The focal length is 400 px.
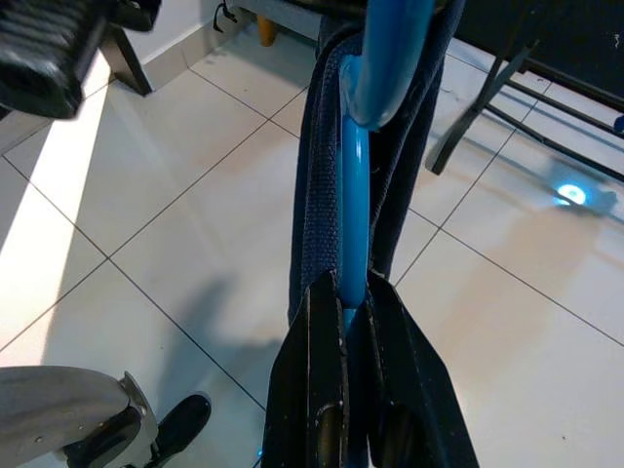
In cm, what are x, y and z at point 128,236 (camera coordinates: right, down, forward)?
(-43.3, 2.7, 91.5)

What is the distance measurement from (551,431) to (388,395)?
0.825 m

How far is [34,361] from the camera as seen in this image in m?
0.794

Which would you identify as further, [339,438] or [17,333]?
[17,333]

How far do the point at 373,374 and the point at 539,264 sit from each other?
896 mm

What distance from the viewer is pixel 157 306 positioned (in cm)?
84.3

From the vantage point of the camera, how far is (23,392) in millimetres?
317

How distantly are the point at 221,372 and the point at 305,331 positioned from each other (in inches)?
30.57

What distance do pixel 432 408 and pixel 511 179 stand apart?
0.984 m

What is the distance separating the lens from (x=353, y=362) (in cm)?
7.7

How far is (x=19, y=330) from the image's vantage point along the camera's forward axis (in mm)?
821

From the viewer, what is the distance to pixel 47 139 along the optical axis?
1.042 m

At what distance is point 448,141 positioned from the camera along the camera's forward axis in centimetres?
87.2

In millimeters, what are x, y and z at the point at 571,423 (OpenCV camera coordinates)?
(461, 355, 696)

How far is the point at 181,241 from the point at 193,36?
604 mm

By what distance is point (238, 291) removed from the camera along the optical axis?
85.4 centimetres

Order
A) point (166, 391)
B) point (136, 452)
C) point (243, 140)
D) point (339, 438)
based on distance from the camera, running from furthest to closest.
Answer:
point (243, 140) → point (166, 391) → point (136, 452) → point (339, 438)

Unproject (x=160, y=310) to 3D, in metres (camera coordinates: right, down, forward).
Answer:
(-0.328, 0.183, 0.837)

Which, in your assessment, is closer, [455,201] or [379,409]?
[379,409]

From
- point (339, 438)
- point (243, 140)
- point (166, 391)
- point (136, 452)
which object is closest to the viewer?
point (339, 438)

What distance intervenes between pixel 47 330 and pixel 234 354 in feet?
1.326

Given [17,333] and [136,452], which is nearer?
[136,452]

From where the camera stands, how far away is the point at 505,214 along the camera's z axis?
2.912 feet
